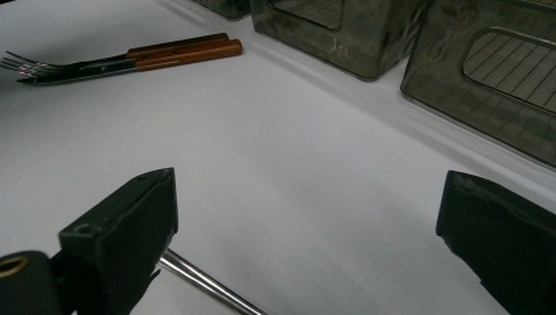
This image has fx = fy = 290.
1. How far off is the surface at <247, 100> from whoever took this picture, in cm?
22.1 cm
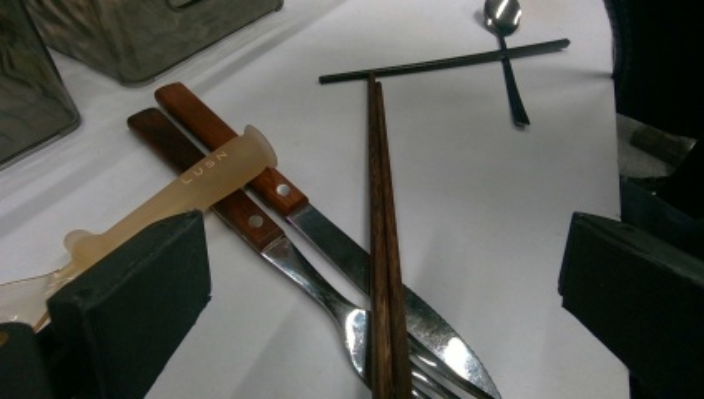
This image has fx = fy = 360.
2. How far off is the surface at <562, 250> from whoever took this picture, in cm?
17.0 cm
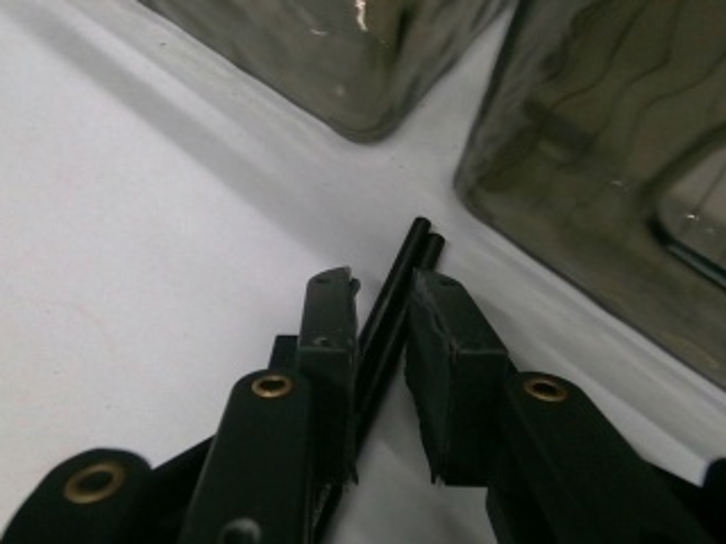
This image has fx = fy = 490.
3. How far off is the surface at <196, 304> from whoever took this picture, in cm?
11.3 cm
